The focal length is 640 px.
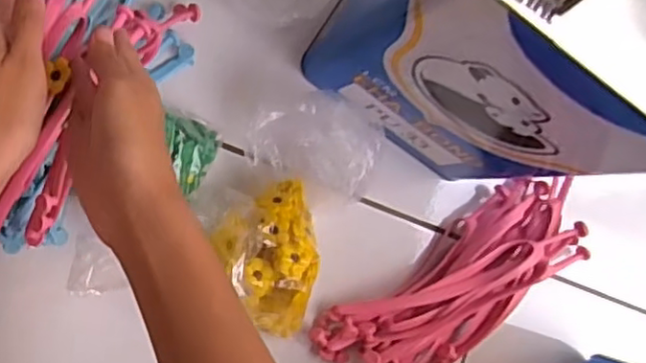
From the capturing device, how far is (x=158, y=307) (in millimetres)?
279

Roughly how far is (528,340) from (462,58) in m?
0.296

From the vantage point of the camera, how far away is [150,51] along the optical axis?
1.536ft

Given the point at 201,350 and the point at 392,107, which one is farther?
the point at 392,107

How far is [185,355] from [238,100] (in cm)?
27.6

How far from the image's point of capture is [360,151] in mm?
483

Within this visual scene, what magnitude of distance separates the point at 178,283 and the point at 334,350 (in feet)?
0.857

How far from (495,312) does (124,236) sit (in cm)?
34.3

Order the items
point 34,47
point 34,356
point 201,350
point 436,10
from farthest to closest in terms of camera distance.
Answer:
point 34,356 > point 436,10 > point 34,47 > point 201,350

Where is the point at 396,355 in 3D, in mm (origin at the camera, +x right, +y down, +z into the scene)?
(53, 135, 518)

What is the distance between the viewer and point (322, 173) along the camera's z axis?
1.666 ft

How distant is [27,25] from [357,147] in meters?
0.250

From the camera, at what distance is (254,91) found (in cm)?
51.4

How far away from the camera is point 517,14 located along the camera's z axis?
312 mm

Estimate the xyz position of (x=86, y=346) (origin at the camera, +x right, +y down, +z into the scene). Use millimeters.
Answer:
(-181, 127, 464)

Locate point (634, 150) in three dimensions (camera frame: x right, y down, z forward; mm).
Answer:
(226, -22, 556)

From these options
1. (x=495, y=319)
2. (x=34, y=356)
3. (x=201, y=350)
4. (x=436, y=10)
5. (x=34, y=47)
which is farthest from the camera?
(x=495, y=319)

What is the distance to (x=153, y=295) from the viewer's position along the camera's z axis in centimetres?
28.1

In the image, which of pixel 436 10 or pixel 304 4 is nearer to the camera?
pixel 436 10

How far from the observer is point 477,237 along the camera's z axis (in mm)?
539

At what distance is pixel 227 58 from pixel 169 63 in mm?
46

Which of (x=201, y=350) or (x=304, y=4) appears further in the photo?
(x=304, y=4)

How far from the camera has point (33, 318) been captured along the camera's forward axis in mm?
456
